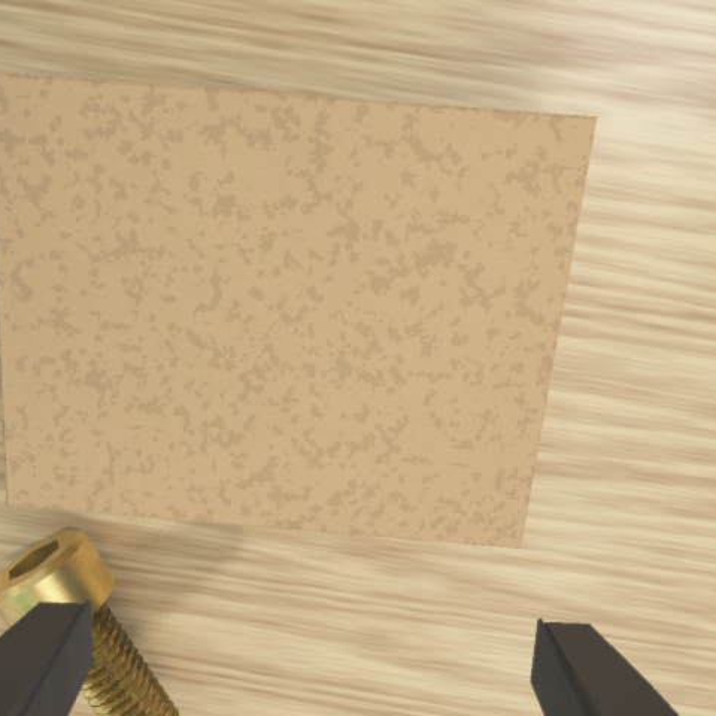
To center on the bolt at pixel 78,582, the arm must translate left.
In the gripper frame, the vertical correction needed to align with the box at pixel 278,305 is 3.8 centimeters up.
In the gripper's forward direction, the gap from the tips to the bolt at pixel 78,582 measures 8.2 centimeters.
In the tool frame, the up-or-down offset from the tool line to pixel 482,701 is 10.0 centimeters down.
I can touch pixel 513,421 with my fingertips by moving 4.8 centimeters to the right, 0.9 centimeters up and 7.3 centimeters forward.
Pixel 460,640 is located 13.8 centimeters from the end effector's fingertips.
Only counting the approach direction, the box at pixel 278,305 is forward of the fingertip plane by 7.3 centimeters.
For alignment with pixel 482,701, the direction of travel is right.
